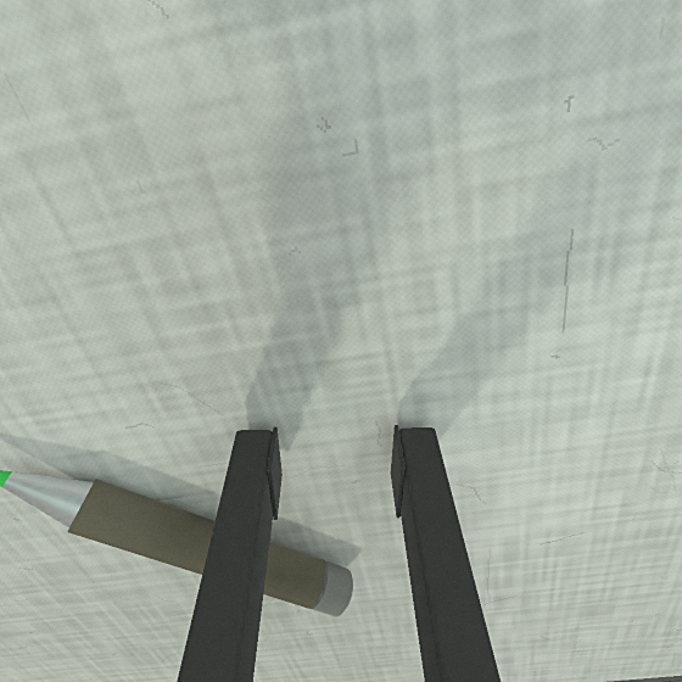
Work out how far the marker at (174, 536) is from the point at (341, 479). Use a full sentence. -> The straight-line distance between the marker at (174, 536) and the point at (341, 479) is 53 millimetres.
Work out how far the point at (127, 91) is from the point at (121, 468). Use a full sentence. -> The straight-line distance between the point at (127, 91) and the point at (121, 468) is 105 millimetres.
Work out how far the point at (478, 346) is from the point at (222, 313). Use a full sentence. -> The straight-line distance between the point at (478, 346) and the point at (222, 313) is 64 millimetres.
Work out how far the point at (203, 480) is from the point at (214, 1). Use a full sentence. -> The straight-line distance between the point at (203, 480) and the point at (214, 1) is 122 millimetres.
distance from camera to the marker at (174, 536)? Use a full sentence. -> Looking through the camera, the marker at (174, 536) is about 140 millimetres away.
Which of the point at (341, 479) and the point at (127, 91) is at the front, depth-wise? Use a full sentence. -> Of the point at (341, 479) and the point at (127, 91), nearest the camera position is the point at (127, 91).
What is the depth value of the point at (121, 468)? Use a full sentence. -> The point at (121, 468) sits 142 millimetres from the camera.
